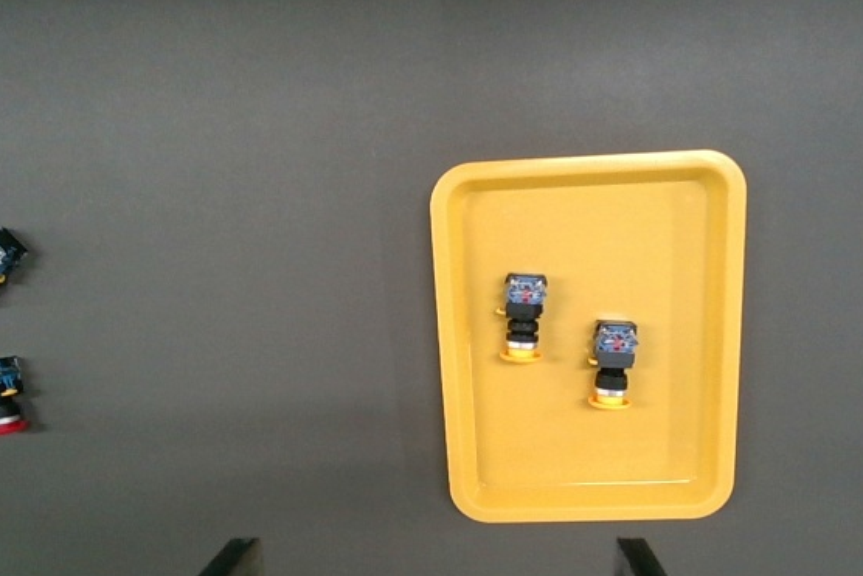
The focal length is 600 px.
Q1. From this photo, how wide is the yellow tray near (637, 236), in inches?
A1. 10.3

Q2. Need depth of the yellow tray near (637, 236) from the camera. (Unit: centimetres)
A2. 53.5

